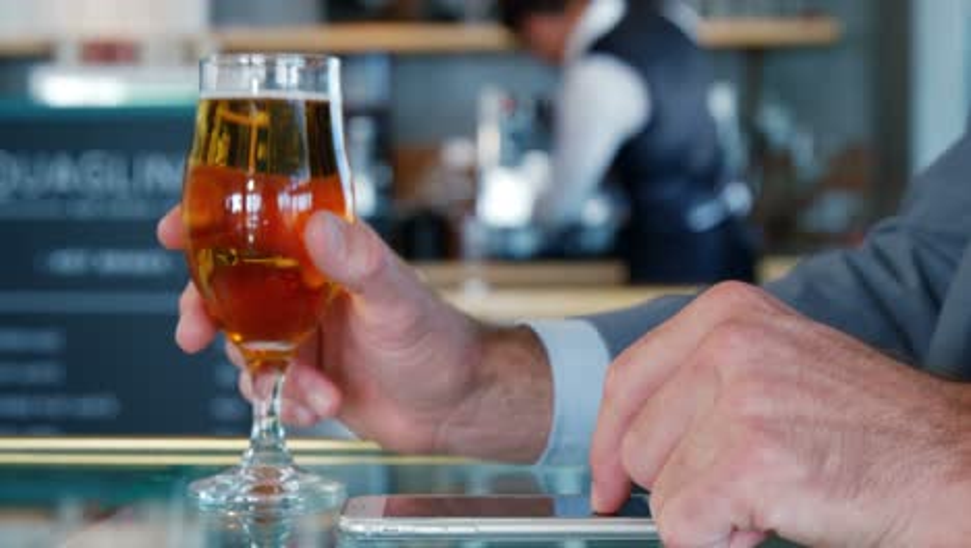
estimated depth of the glass base ... 96 cm
estimated depth of the smartphone on counter ... 88 cm
estimated depth of the white shirt cuff ... 117 cm
estimated depth of the tall beer glass ... 102 cm
